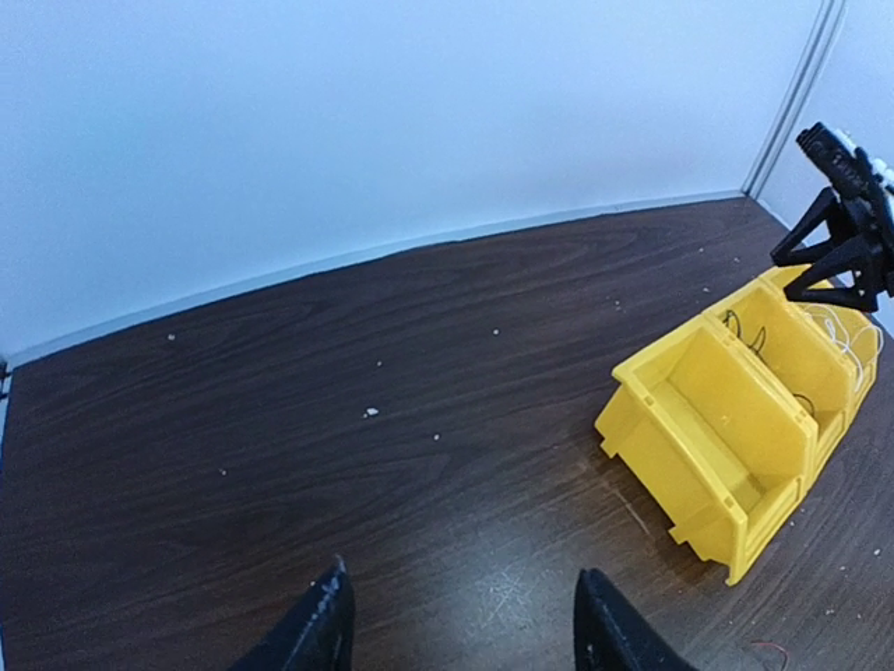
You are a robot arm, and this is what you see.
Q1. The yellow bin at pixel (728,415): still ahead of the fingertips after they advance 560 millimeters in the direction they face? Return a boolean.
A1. False

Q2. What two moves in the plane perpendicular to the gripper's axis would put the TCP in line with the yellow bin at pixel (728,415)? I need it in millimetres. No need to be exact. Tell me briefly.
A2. It's 229 millimeters right and 113 millimeters down.

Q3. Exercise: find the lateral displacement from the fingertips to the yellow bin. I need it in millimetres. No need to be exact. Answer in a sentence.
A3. I need to move sideways to line up with the yellow bin, and the move is 229 millimeters right.

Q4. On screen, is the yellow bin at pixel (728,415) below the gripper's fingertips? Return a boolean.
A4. False.

